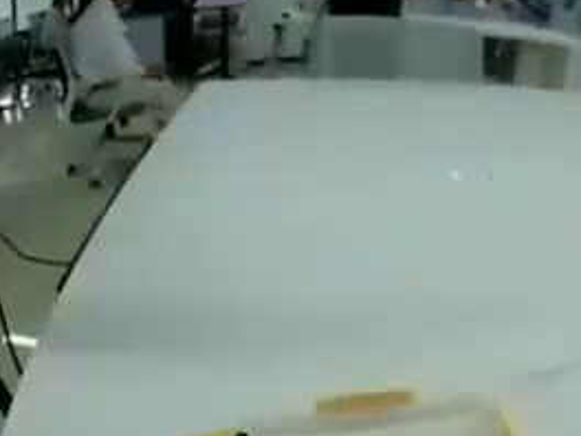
Depth to point (78, 128), please. Answer in millimeters. Tell me briefly.
Answer: About 3188 millimeters from the camera.
Depth to point (296, 300), please. Answer in millimeters. Tell me briefly.
Answer: About 401 millimeters from the camera.
Depth to point (432, 245), please. Answer in millimeters. Tell me briefly.
Answer: About 463 millimeters from the camera.
Depth to point (410, 148), please. Answer in millimeters. Tell me briefly.
Answer: About 701 millimeters from the camera.
Depth to point (544, 172), please. Answer in millimeters. Tell me briefly.
Answer: About 612 millimeters from the camera.
Depth to point (320, 71), please. Answer in millimeters. Tell me briefly.
Answer: About 1122 millimeters from the camera.
how far is it point (320, 71) to point (78, 128)
Answer in millimeters. Answer in a sentence.
Answer: That's roughly 2679 millimeters.
